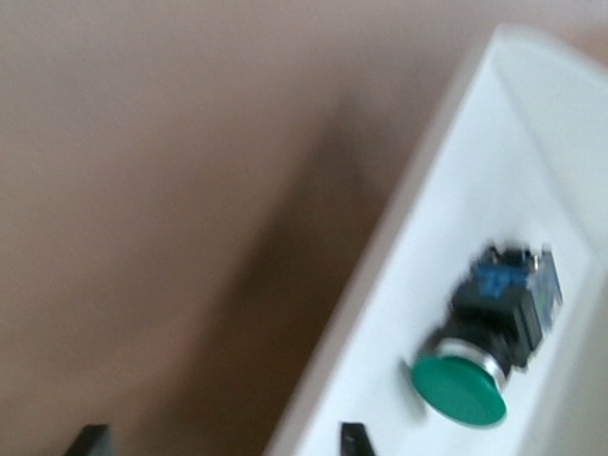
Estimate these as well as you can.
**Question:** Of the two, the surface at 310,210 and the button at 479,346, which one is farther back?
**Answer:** The surface at 310,210 is deeper.

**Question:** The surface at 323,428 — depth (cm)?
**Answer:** Looks like 20.5cm.

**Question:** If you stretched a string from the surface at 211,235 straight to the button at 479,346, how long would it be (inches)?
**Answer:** Close to 5.0in.

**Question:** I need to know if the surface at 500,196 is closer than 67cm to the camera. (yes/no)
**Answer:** Yes

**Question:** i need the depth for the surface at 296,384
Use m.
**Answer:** That's 0.301m.

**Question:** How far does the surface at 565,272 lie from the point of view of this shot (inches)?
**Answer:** Depth: 13.4in.

